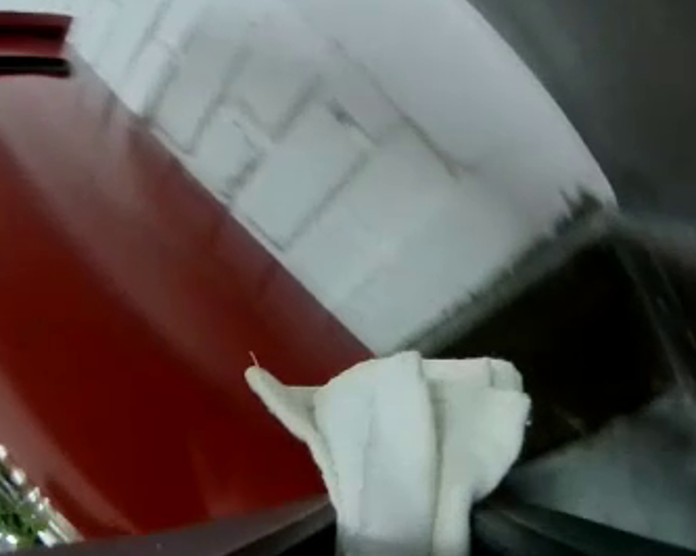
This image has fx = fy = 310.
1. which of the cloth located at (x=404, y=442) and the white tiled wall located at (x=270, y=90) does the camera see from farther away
white tiled wall
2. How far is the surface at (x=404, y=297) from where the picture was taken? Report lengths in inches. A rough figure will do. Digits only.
10
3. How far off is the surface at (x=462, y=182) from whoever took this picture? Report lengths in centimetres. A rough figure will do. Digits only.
22
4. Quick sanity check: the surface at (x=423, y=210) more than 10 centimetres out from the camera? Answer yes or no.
Yes
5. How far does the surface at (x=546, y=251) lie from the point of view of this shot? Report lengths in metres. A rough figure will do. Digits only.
0.21
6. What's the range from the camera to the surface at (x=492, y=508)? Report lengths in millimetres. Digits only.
60
